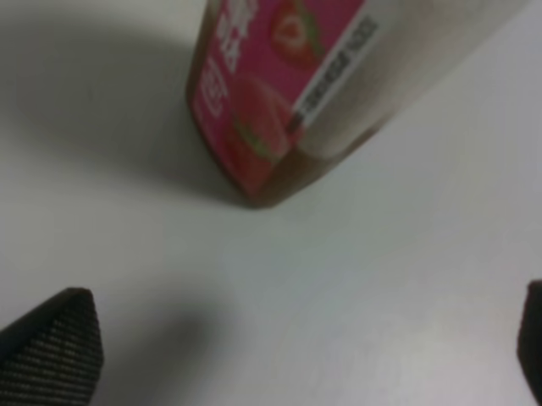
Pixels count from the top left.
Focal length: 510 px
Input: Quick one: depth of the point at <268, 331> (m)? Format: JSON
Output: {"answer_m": 0.145}
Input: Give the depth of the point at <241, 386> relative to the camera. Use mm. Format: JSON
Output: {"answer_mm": 137}
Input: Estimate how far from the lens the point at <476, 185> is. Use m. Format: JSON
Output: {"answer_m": 0.195}
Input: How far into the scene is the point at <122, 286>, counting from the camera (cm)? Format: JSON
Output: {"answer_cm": 13.5}
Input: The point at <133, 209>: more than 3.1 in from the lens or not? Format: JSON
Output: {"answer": true}
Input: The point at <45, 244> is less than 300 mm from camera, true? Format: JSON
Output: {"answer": true}
